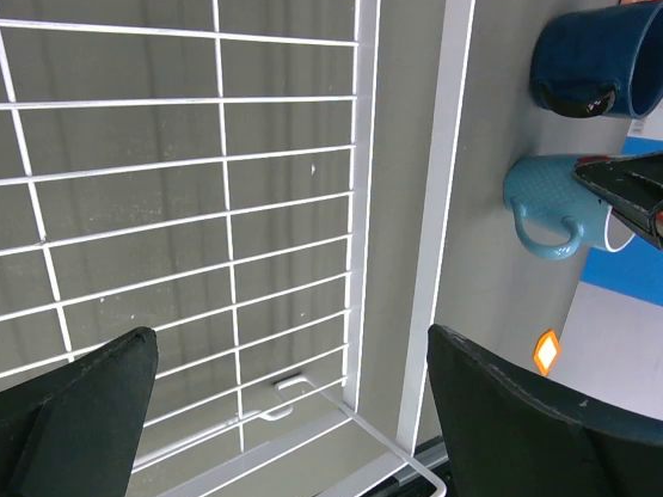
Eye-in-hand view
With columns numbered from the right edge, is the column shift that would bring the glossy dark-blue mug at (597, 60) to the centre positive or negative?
positive
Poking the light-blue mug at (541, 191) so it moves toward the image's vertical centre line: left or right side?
right
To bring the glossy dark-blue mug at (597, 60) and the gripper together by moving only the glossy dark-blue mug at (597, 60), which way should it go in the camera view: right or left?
left
